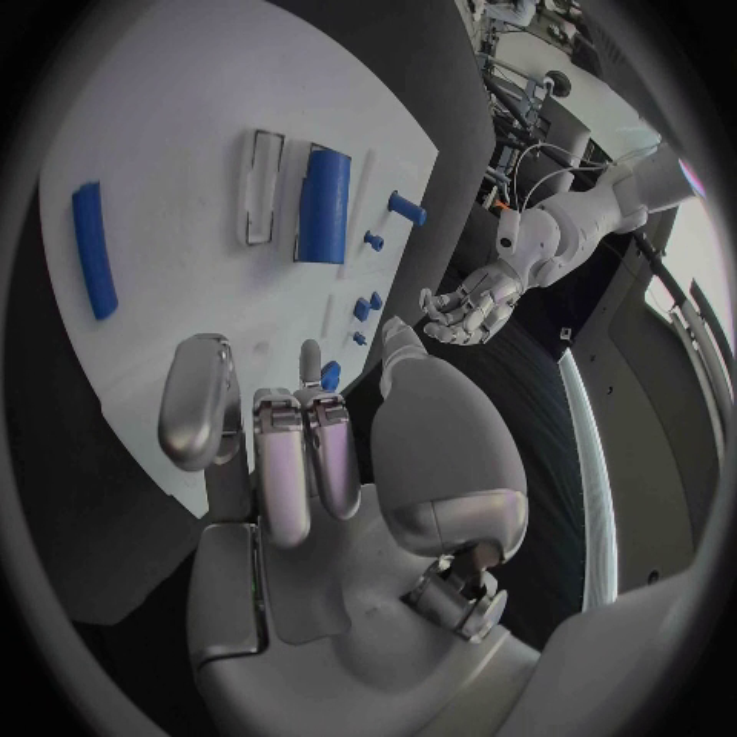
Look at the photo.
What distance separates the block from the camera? The scene depth at the block is 11.3 cm.
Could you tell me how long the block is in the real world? The longest measurement of the block is around 5.9 cm.
